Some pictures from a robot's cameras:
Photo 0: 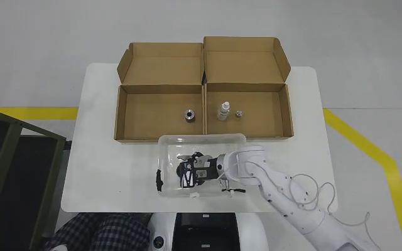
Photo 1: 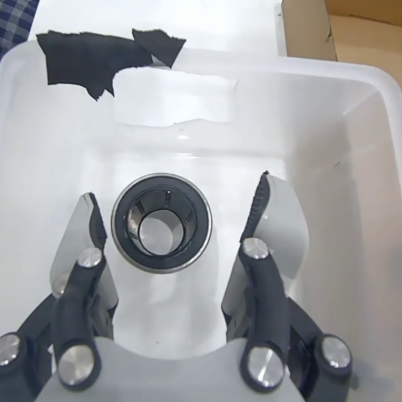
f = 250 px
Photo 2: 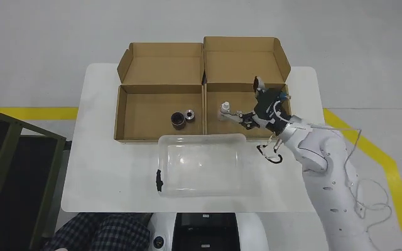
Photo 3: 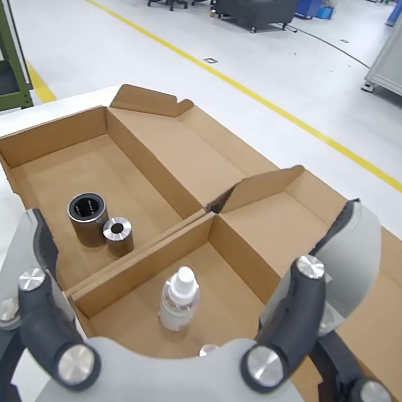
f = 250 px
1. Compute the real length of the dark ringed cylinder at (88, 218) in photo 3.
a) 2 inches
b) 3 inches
b) 3 inches
